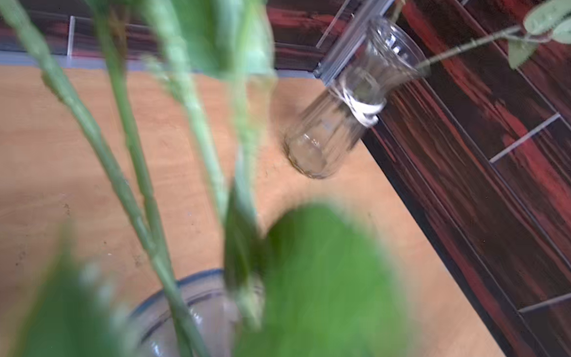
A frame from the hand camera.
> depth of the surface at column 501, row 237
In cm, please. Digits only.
57.4
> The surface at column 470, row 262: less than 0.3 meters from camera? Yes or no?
no
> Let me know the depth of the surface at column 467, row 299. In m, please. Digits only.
0.575
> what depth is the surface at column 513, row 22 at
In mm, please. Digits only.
525
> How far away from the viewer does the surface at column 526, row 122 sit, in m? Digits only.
0.528
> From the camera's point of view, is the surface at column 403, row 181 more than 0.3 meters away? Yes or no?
yes
